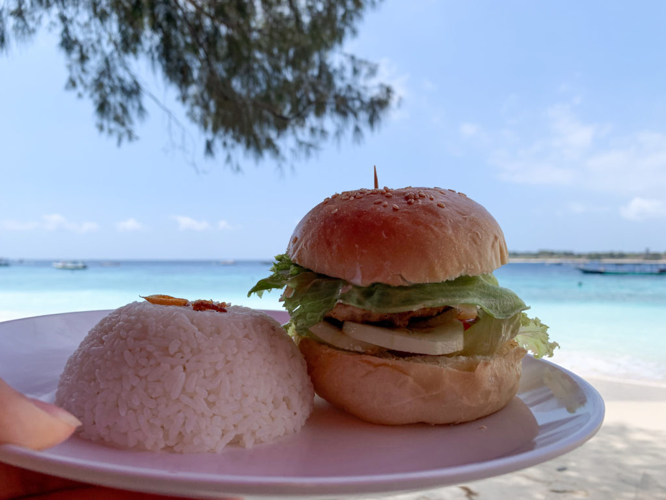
> I'm wondering whether the burger is less wide than 50mm.
Nope
> What is the longest measurement of the bottom bun at (414, 383)?
Roughly 91mm at its longest.
> Let me know the length of the green lettuce leaf at (413, 297).
Maybe 132mm.
> longest dimension the top bun at (398, 237)
It's about 94mm long.
> How far away from the viewer does the burger sit?
About 279mm from the camera.
> The mound of white rice length?
I'd put the mound of white rice at 105mm.
> From where this photo was taken, how far away is the bottom bun at (414, 383)?
Its depth is about 280mm.
